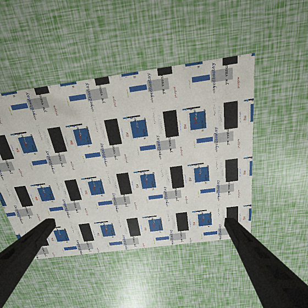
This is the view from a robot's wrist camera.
Camera-to-point at x=150, y=12 range? Tell me briefly.
Looks like 16.2cm.
How far is the point at x=198, y=43 from the point at x=38, y=268? Tell me briefly.
roughly 33.8cm
Compute the norm of the vector from the point at x=293, y=71 to the point at x=287, y=218. Tell me briefly.
The distance is about 16.6cm.
depth of the point at x=38, y=268
Tell me briefly.
It's about 25.7cm away.
I need to know if the point at x=287, y=218 is closer than 50cm to the camera.
yes
The point at x=293, y=71: less than 40cm from camera?
yes
